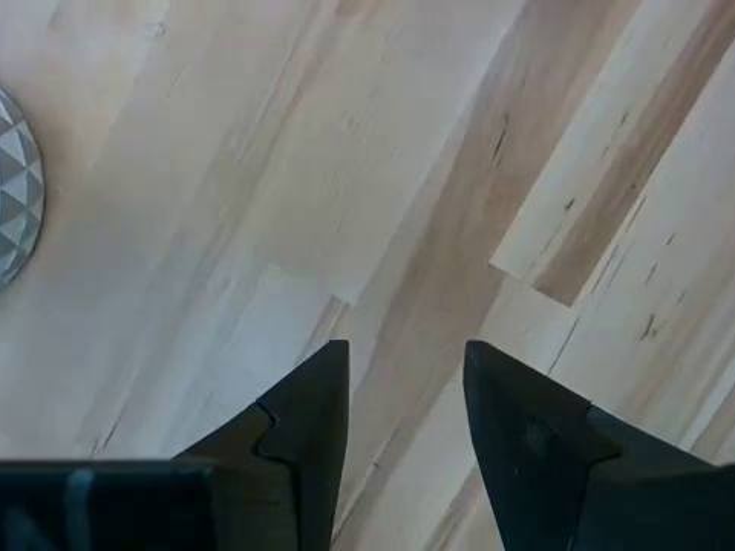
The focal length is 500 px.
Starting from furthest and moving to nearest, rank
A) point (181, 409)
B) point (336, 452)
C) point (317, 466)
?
point (181, 409)
point (336, 452)
point (317, 466)

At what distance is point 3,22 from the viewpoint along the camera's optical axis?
220 millimetres

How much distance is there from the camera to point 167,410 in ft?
0.784

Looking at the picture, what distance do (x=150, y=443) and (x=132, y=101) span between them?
0.529 ft

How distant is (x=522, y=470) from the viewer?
0.076 metres

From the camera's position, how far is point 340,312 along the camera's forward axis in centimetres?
23.3

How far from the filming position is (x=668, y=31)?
21.6 cm

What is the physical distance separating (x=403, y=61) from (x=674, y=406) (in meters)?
0.206

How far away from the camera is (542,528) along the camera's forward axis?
70 millimetres

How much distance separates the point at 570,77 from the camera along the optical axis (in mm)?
219

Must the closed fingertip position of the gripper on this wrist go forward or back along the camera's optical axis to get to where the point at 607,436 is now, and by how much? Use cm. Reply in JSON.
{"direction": "back", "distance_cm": 4.5}

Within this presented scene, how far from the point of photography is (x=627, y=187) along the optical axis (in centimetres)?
22.4

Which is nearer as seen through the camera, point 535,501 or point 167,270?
point 535,501

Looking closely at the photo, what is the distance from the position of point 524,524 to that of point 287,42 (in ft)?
0.690

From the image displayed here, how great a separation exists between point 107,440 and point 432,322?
16.9cm

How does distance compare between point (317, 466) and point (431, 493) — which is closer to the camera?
point (317, 466)

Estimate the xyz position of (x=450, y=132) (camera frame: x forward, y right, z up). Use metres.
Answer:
(0.222, 0.037, 0.064)

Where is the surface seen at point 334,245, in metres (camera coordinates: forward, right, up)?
(0.229, -0.015, 0.014)

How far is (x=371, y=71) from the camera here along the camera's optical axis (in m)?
0.220

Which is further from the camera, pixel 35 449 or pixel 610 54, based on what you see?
pixel 35 449

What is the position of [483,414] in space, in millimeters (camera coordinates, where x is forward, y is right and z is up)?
(93, 22, -26)

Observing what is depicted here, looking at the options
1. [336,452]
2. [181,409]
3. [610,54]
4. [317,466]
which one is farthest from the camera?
[181,409]

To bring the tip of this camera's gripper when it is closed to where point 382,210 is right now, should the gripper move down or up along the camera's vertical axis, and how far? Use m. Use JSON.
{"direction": "up", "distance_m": 0.050}

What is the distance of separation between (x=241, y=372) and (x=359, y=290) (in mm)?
69

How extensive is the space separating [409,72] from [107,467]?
214 mm

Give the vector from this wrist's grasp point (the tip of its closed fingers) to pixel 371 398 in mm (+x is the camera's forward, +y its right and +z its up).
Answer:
(128, -9, -39)

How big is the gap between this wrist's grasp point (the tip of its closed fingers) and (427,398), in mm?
134
